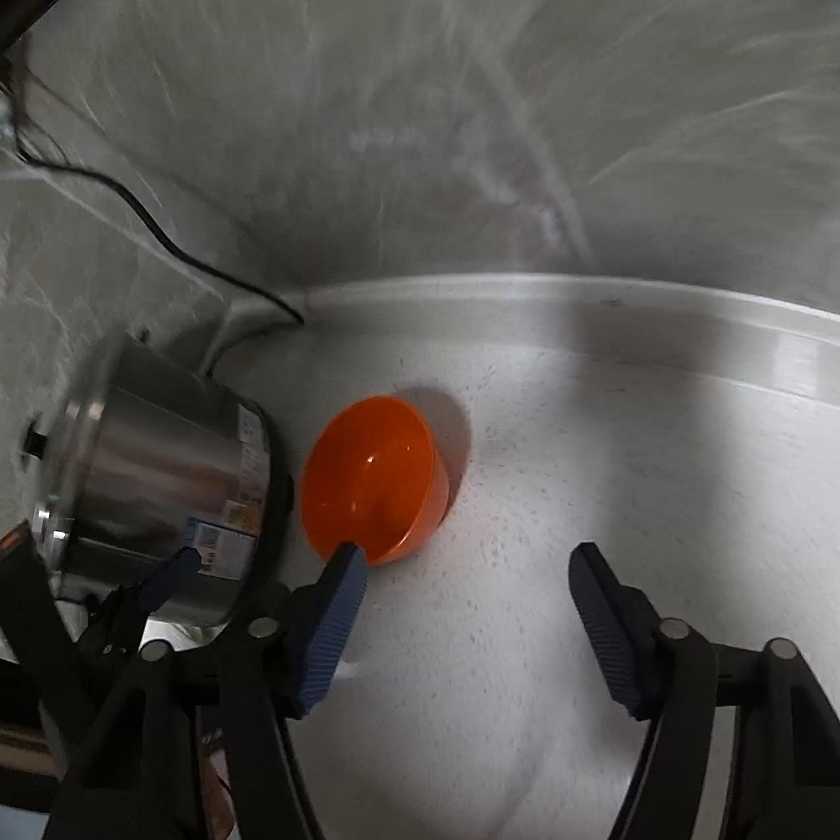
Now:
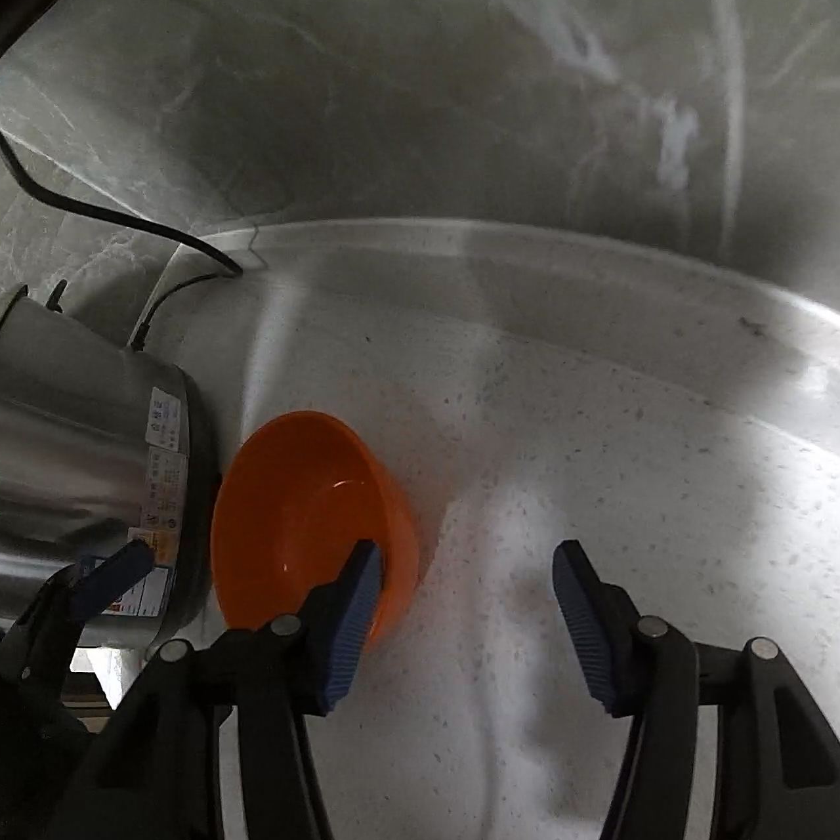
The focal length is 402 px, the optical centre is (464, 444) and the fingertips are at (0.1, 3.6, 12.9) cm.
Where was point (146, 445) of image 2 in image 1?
[240, 444]
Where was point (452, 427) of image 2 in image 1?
[475, 416]
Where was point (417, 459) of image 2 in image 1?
[449, 440]
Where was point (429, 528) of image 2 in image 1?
[462, 489]
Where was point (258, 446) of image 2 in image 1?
[338, 426]
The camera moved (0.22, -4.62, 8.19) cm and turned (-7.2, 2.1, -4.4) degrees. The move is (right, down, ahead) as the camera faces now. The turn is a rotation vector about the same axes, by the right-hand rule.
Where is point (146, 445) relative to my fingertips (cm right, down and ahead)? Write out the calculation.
Same point in image 1: (240, 444)
Lens distortion: too large to triangulate
Depth ≈ 17.6 cm
Right of the camera ≈ -18.1 cm
Down from the camera ≈ 0.1 cm
Offset = (right, down, depth) - fingertips = (-18.1, 0.1, 17.6) - (0.1, 3.6, 12.9) = (-18.2, -3.5, 4.7) cm
Between the fingers? no
